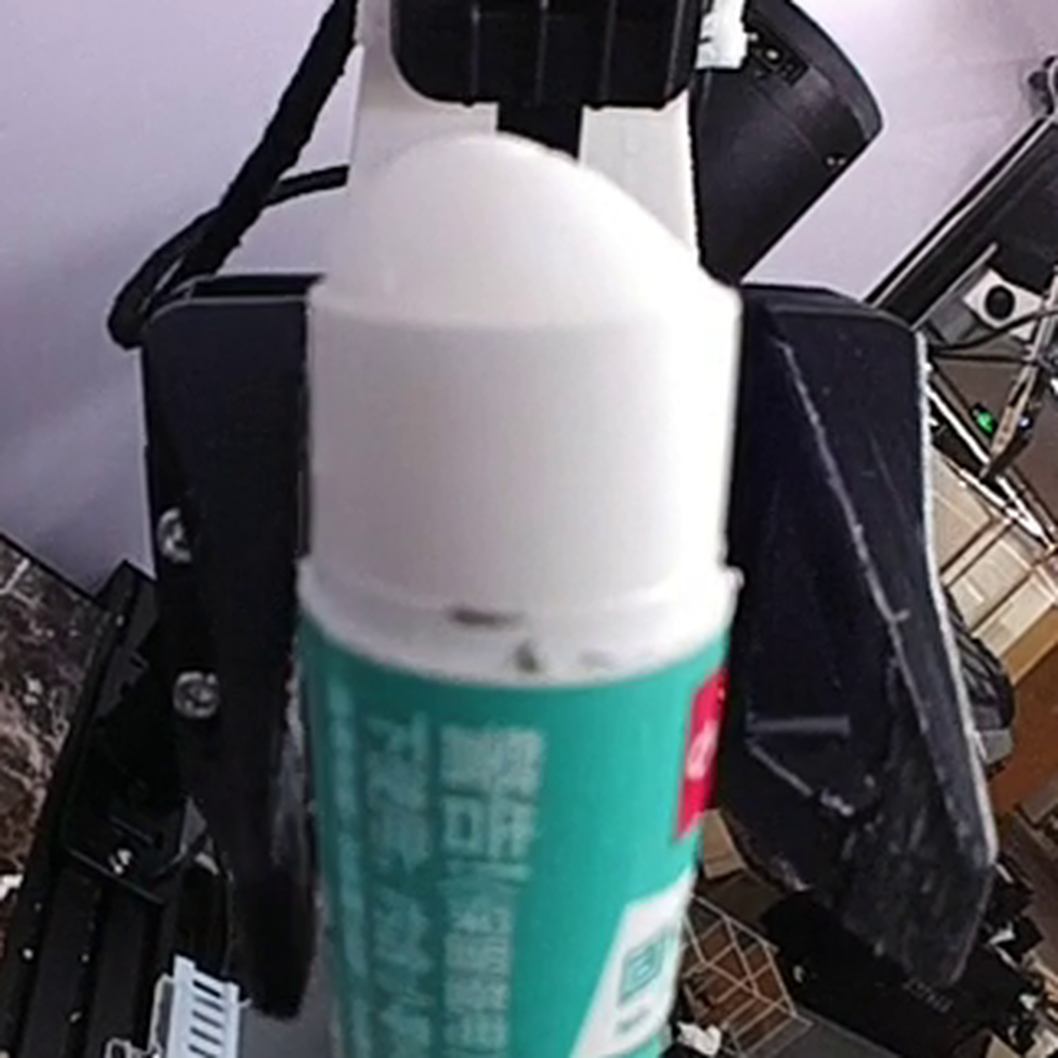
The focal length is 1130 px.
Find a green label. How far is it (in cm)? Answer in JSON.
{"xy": [506, 827], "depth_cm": 5.6}
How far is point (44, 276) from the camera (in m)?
0.69
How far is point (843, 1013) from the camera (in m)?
3.40
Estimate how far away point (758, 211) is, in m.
0.21
